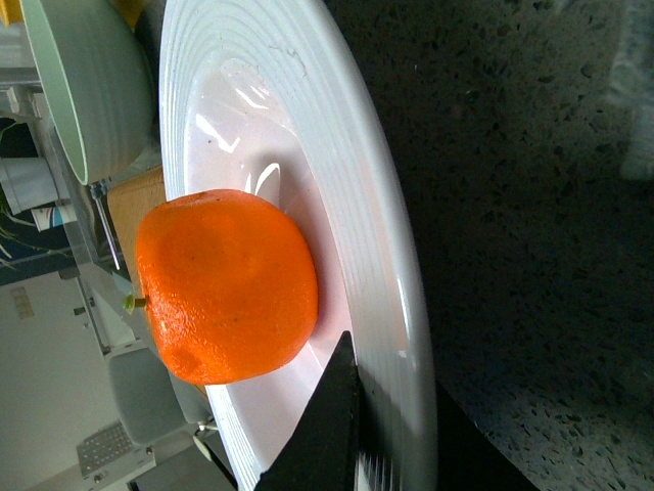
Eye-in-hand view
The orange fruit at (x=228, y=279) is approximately 6 cm in width.
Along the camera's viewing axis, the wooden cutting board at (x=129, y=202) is 36 cm out.
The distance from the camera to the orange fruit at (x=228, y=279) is 13 cm.
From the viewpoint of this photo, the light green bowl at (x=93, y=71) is 24 cm away.
